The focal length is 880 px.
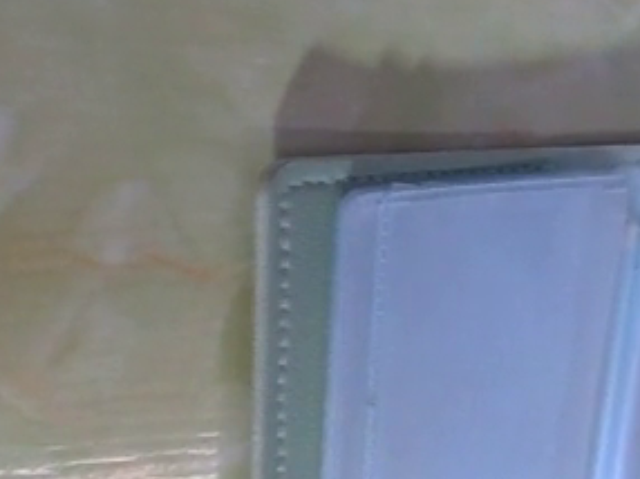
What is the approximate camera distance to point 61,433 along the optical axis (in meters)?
0.122

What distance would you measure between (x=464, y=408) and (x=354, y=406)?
0.81 inches

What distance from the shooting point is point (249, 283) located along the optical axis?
134mm

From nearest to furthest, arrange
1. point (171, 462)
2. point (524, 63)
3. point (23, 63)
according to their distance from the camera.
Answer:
point (23, 63), point (171, 462), point (524, 63)

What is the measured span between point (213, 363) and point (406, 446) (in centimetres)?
3.6

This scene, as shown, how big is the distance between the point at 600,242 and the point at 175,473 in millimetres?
84

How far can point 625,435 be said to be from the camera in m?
0.176

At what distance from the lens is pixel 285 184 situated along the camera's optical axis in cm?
13.3

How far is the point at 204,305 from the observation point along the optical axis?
0.130m

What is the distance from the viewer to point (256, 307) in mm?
135

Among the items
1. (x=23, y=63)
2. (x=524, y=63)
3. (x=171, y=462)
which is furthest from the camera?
(x=524, y=63)

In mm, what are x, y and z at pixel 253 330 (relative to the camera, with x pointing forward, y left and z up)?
(136, 10, -14)

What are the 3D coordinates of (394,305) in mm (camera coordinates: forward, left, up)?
(138, -12, -10)

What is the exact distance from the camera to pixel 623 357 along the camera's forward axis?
0.558 ft

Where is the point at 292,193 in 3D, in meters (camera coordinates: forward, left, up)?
(0.133, 0.004, 0.007)

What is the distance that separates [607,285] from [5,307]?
4.14 inches

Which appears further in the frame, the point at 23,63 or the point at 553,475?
the point at 553,475

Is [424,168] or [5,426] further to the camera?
[424,168]

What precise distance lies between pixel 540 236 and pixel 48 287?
0.081 metres

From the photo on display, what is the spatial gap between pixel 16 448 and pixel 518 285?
0.084 metres

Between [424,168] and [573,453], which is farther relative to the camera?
[573,453]

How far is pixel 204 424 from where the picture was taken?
0.135 meters

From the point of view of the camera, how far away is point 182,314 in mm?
129
